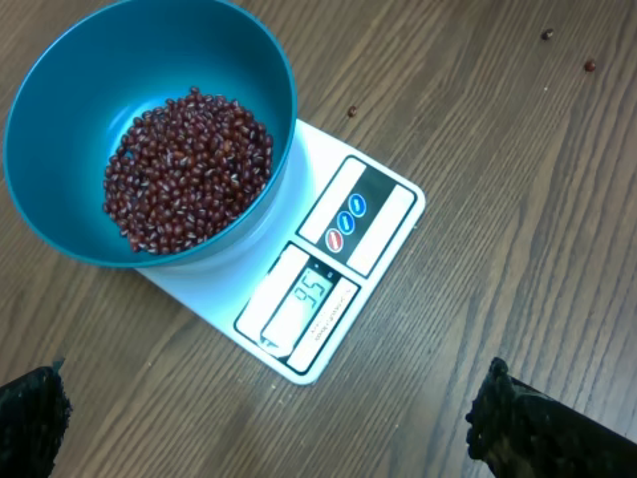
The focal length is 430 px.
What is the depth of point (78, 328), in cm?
31.1
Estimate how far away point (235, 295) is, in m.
0.279
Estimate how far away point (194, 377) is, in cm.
28.8
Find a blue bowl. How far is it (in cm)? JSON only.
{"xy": [153, 47], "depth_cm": 28.1}
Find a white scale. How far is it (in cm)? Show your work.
Pixel: (280, 290)
Endpoints: (222, 333), (353, 149)
Size in pixels = √((353 - 222)² + (333 - 149)²) = 226 px
Actual size ≈ 15.1 cm
Distance = focal length × actual size / size in pixels = 430 × 15.1 / 226 = 28.7 cm
